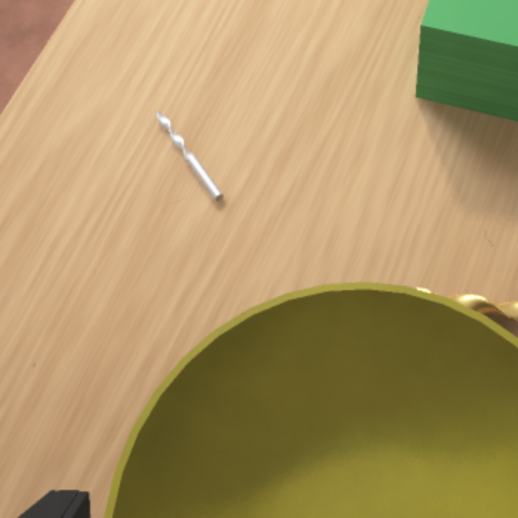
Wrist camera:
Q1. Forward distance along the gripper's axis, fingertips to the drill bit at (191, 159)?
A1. ~24.5 cm

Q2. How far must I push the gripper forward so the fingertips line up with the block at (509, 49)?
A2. ~20.7 cm

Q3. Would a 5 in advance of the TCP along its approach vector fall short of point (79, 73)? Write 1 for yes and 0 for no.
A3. 1

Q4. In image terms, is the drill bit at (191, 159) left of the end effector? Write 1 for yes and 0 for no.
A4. 1

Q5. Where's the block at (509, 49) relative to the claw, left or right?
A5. right

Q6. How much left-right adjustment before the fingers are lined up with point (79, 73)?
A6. 13.3 cm left

